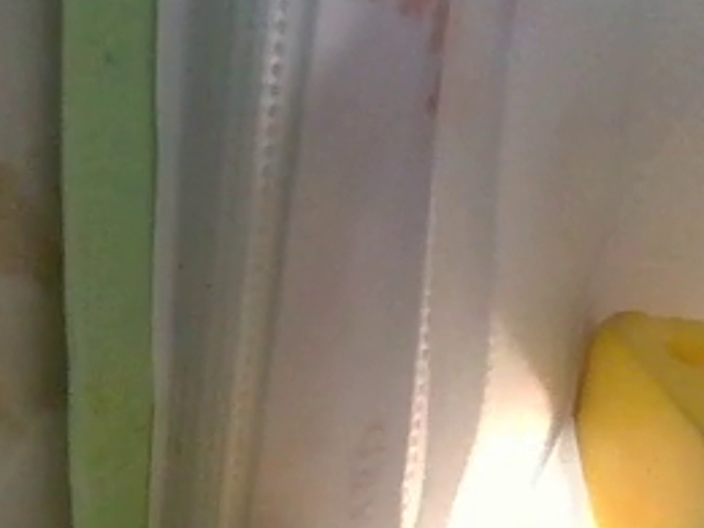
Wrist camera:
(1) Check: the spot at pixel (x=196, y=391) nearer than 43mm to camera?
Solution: No.
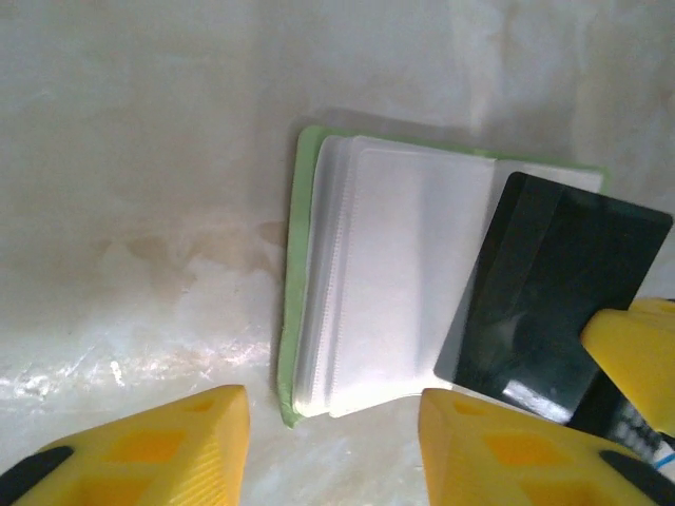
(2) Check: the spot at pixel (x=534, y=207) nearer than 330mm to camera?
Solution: Yes.
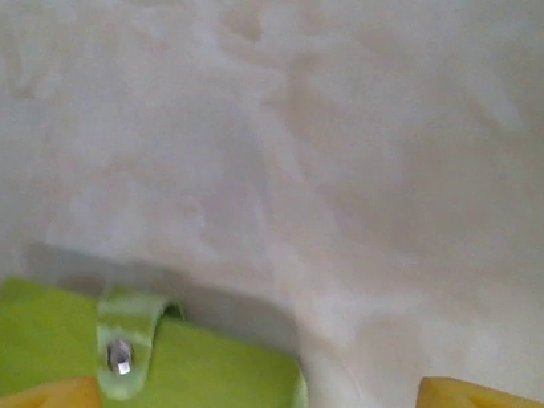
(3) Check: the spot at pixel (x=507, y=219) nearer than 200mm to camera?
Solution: Yes.
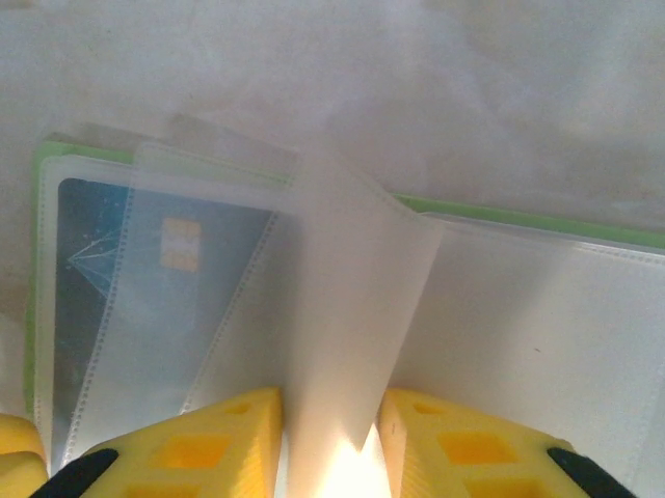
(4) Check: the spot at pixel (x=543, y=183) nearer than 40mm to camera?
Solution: No.
